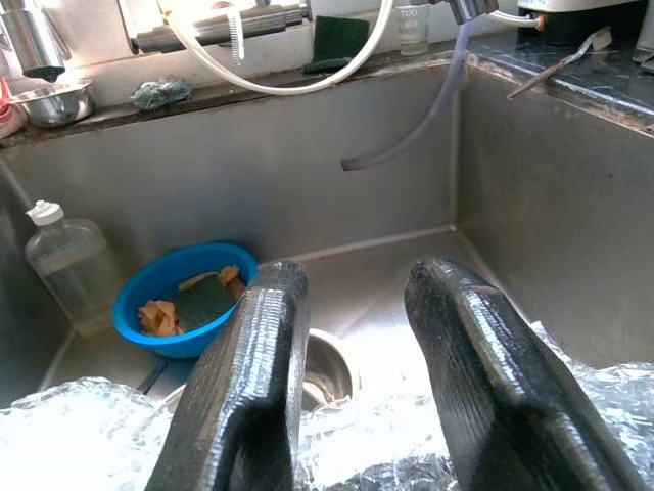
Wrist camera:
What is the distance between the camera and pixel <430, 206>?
About 527mm.
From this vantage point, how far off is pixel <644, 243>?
About 248mm.
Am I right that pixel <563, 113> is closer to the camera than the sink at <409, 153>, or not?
Yep.
